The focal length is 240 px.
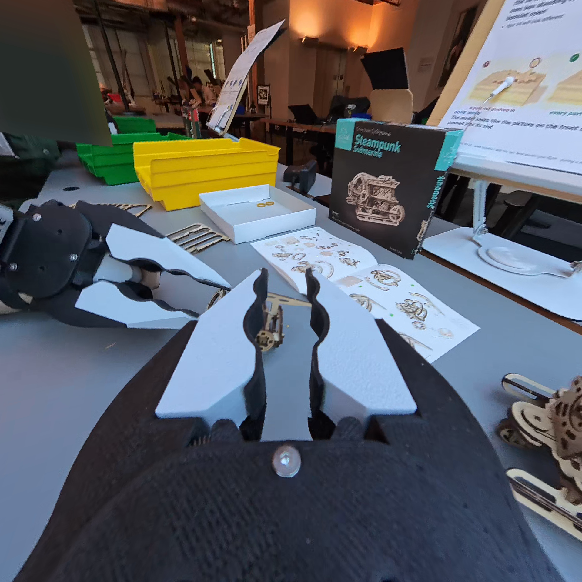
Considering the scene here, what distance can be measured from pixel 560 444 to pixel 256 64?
19.756 feet

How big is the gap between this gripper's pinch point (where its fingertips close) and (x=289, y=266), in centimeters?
19.0

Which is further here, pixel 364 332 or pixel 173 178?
pixel 173 178

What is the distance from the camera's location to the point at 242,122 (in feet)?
12.57

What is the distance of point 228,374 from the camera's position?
0.239ft

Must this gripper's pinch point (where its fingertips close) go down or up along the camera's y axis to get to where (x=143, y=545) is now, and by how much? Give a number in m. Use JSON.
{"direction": "down", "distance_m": 0.055}

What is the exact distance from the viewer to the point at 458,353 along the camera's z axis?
24.3 centimetres

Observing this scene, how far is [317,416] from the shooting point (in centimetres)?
18.8

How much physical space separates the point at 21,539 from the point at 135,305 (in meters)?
0.14

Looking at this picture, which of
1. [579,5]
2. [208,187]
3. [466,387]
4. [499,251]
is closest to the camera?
[466,387]

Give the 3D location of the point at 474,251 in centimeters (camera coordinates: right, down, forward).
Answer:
(30.6, -6.6, 40.7)

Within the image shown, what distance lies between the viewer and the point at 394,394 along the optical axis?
6.7 cm

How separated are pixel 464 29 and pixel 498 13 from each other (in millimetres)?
4875

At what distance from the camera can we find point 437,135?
288mm

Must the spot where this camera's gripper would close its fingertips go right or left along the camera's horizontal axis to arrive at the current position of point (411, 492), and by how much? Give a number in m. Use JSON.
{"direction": "right", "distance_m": 0.024}

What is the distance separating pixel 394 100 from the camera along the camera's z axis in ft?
5.75

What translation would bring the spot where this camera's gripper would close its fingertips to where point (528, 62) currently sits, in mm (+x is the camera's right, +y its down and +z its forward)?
(271, -246, 124)

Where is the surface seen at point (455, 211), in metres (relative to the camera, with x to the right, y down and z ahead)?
(1.224, -0.593, 1.821)

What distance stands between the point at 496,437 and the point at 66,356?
0.37 metres

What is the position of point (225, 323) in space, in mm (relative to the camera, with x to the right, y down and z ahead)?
(-25, 12, 92)

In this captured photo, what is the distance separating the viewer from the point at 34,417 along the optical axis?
0.602 ft

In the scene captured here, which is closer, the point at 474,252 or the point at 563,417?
the point at 563,417

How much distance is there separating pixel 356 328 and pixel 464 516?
0.176 feet

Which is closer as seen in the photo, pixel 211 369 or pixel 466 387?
pixel 211 369

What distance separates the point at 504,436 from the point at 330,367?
7.65 inches

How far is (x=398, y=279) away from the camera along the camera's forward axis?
0.32m

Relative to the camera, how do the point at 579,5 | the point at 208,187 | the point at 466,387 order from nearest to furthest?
the point at 466,387 → the point at 579,5 → the point at 208,187
